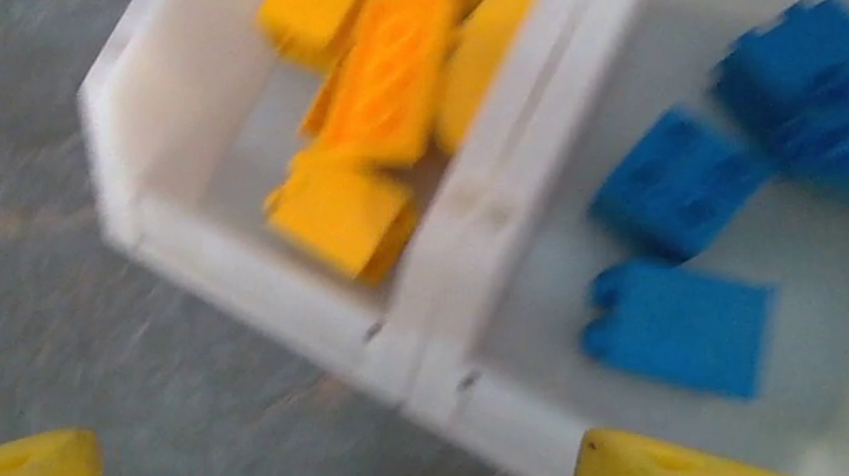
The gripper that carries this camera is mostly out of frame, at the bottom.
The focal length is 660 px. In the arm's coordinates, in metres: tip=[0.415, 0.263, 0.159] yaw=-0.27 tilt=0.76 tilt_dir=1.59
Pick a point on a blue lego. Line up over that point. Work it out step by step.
Blue lego: at (681, 328)
Spot straight below the gripper: (432, 427)
Error right in the picture ≈ 0.070 m
Error up in the picture ≈ 0.026 m
Picture right, in the arm's axes = (cos(yaw), sin(yaw)) = (cos(-0.27), sin(-0.27)) = (0.964, -0.267)
Picture up, in the arm's axes = (-sin(yaw), cos(yaw)) = (0.267, 0.964)
Move = error right * picture right + error up * picture up = 0.070 * (0.964, -0.267) + 0.026 * (0.267, 0.964) = (0.074, 0.006) m
Target = tip + move = (0.415, 0.263) + (0.074, 0.006) = (0.489, 0.269) m
Distance to move = sqrt(0.074^2 + 0.006^2) = 0.074 m
Lined up before moving (within 0.02 m)? 0.074 >= 0.02, so no
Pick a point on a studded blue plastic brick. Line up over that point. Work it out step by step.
Studded blue plastic brick: at (687, 177)
Spot straight below the gripper: (432, 427)
Error right in the picture ≈ 0.075 m
Error up in the picture ≈ 0.066 m
Picture right, in the arm's axes = (cos(yaw), sin(yaw)) = (cos(-0.27), sin(-0.27)) = (0.964, -0.267)
Picture up, in the arm's axes = (-sin(yaw), cos(yaw)) = (0.267, 0.964)
Move = error right * picture right + error up * picture up = 0.075 * (0.964, -0.267) + 0.066 * (0.267, 0.964) = (0.090, 0.044) m
Target = tip + move = (0.415, 0.263) + (0.090, 0.044) = (0.505, 0.307) m
Distance to move = sqrt(0.090^2 + 0.044^2) = 0.100 m
Lined up before moving (within 0.02 m)? 0.100 >= 0.02, so no
